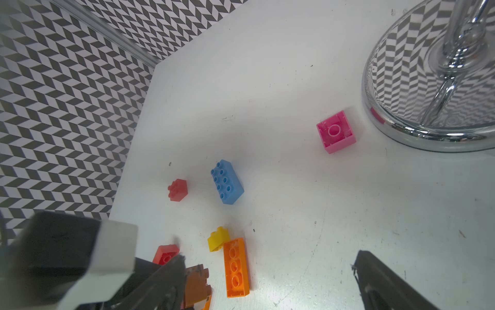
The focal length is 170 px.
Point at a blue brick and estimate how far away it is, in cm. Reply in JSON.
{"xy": [227, 183], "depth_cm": 26.2}
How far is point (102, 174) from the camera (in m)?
0.58
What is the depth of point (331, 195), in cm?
19.0
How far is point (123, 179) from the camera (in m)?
0.56
